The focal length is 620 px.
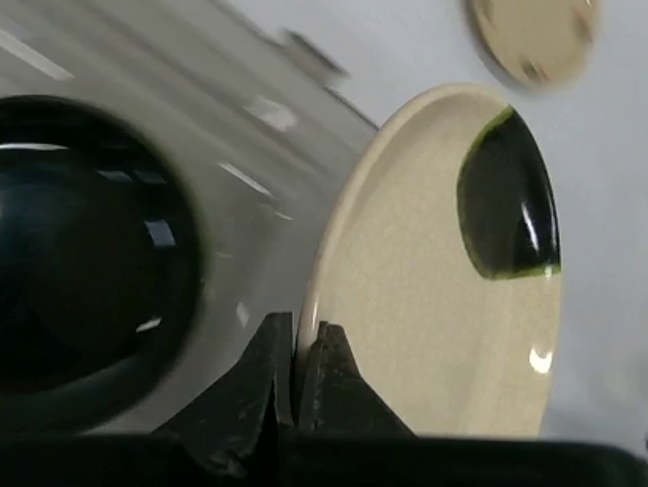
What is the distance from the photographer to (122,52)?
33.2 cm

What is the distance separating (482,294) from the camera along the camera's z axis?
21.7cm

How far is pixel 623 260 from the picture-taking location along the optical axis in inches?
23.70

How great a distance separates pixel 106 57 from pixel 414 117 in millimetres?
223

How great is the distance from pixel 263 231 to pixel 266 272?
0.085 feet

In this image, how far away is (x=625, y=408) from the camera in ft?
2.044

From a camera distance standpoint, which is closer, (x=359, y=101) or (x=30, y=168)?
(x=30, y=168)

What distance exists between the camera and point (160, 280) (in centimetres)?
31.9

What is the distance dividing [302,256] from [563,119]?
0.284 m

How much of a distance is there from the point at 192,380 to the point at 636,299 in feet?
1.540

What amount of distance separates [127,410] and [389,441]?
31.0 centimetres

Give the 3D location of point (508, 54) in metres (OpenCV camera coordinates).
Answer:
(0.143, -0.147, 0.484)

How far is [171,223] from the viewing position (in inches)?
12.77

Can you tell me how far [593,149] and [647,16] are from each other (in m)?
0.151

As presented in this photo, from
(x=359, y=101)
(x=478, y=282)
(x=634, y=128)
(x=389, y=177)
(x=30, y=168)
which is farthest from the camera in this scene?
(x=634, y=128)

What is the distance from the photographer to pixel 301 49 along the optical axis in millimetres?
391

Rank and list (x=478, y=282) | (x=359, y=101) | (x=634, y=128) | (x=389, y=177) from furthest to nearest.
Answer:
(x=634, y=128) > (x=359, y=101) > (x=478, y=282) > (x=389, y=177)

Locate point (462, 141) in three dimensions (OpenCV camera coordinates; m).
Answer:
(0.043, -0.032, 0.195)

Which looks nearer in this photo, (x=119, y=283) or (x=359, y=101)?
(x=119, y=283)

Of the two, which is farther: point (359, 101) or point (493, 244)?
point (359, 101)

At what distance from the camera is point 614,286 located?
1.958 ft

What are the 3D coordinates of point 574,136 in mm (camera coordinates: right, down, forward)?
(221, -94, 546)

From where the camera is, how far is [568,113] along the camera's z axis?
0.539 metres
